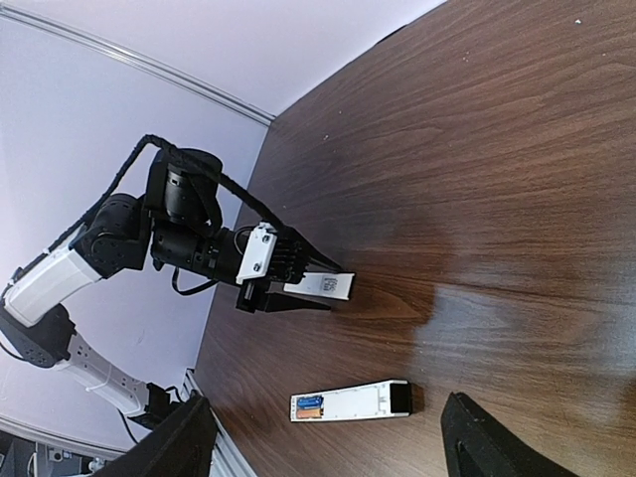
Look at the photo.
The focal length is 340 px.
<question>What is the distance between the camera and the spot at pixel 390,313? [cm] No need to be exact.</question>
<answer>Roughly 30 cm</answer>
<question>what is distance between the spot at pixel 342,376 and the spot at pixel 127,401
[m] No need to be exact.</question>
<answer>Roughly 0.42 m</answer>
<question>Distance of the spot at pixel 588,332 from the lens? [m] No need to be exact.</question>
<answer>Roughly 0.15 m</answer>
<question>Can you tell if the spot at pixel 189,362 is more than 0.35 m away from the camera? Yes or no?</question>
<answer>Yes</answer>
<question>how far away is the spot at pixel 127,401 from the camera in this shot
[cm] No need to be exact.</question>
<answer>Roughly 47 cm</answer>
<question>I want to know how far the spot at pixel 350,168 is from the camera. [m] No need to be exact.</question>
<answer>Roughly 0.45 m</answer>
